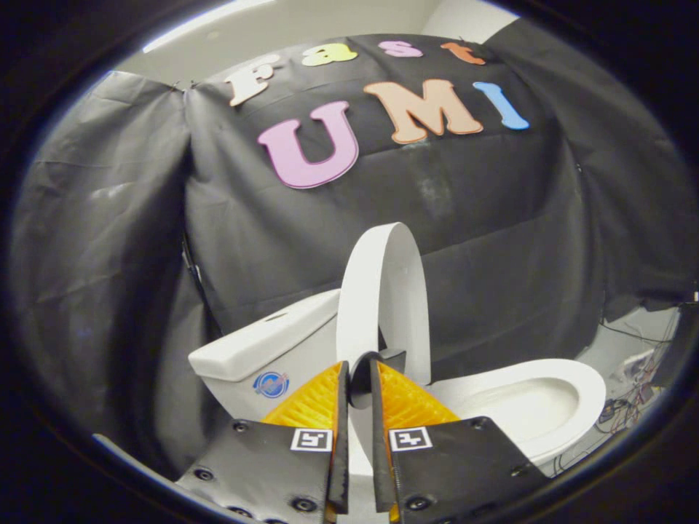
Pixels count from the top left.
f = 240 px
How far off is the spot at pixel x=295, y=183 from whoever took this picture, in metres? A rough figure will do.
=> 0.65 metres
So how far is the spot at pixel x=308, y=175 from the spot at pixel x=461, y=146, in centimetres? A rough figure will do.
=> 47 centimetres
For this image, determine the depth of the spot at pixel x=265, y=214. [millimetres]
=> 664 millimetres
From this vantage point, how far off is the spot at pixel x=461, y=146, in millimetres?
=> 585 millimetres
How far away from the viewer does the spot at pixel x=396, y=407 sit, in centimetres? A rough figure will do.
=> 8 centimetres
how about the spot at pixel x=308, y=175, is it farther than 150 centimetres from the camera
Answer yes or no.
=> No
